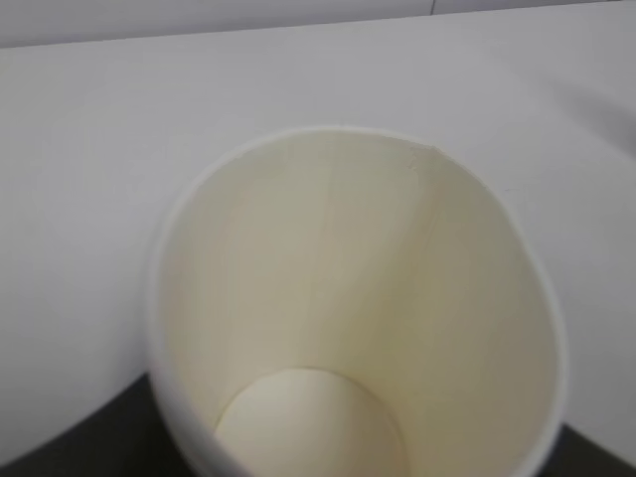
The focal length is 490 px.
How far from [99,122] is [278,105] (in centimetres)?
10.2

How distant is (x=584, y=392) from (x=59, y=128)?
0.264 m

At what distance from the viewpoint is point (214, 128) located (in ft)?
0.900

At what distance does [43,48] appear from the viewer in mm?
320

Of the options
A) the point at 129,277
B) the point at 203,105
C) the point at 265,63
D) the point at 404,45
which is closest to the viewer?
the point at 129,277

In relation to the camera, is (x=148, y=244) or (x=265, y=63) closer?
(x=148, y=244)

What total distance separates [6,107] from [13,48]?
0.260 feet

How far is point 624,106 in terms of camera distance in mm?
368

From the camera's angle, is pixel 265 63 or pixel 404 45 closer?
pixel 265 63

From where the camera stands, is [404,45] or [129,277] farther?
[404,45]

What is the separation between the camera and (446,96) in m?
0.344

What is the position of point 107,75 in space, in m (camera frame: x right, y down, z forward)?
(-0.130, -0.091, 0.304)

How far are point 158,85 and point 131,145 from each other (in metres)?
0.069

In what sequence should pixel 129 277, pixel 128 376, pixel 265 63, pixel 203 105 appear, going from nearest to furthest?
1. pixel 128 376
2. pixel 129 277
3. pixel 203 105
4. pixel 265 63

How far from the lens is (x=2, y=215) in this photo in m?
0.202

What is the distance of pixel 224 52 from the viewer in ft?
1.160

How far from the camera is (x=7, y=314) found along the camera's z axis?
0.547ft

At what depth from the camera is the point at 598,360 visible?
0.602ft

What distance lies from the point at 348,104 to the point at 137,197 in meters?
0.153

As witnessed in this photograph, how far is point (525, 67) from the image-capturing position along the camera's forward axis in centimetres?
40.5

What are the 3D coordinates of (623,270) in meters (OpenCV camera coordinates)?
(0.139, 0.022, 0.224)

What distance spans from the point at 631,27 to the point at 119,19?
52.9 centimetres

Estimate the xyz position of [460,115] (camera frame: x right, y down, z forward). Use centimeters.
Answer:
(9.4, -7.0, 32.3)
